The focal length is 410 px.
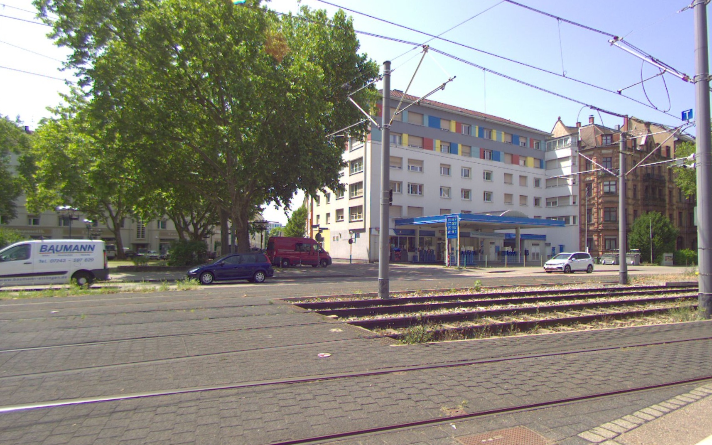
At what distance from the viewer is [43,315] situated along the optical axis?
8.01 m

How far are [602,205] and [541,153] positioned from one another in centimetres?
1189

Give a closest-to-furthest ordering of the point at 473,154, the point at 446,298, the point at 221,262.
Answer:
the point at 446,298
the point at 221,262
the point at 473,154

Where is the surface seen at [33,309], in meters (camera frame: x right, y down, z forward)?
(-6.80, 1.76, 8.82)

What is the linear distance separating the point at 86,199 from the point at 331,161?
1836 inches

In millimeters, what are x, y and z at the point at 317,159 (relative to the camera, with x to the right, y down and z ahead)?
(-2268, -3635, 24845)

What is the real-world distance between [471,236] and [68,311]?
50806mm

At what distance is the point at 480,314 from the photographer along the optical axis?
950cm

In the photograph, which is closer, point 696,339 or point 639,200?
point 696,339

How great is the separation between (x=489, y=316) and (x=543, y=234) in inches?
2301

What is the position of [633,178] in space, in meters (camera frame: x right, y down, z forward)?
(40.36, -6.09, 58.31)

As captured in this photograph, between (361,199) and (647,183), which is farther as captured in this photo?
(647,183)

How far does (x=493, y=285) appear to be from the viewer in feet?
55.2

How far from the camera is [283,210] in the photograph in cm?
3405

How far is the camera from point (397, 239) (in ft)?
160

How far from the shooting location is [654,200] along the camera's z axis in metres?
58.9

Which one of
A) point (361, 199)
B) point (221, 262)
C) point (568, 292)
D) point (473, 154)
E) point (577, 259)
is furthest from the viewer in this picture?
point (473, 154)

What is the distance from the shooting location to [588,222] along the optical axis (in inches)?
2247

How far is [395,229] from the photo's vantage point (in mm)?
48576

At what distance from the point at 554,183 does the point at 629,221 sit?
1127cm

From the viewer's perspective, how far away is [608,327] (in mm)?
7141

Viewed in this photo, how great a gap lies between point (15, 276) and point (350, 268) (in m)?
19.3

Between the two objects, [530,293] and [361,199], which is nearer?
[530,293]
